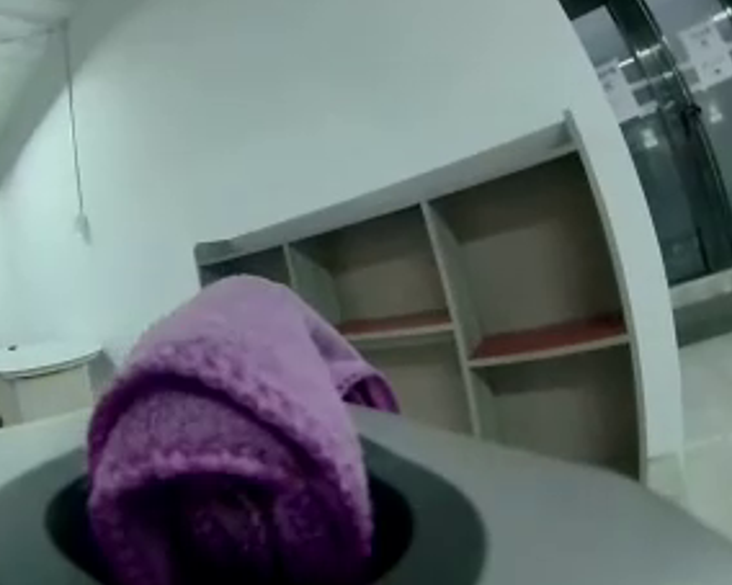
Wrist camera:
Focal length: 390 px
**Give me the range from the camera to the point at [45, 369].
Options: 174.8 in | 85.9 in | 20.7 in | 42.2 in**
42.2 in

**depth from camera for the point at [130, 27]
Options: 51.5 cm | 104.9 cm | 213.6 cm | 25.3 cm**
104.9 cm

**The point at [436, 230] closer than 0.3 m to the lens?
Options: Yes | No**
No

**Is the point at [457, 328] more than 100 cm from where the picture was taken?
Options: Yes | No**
No

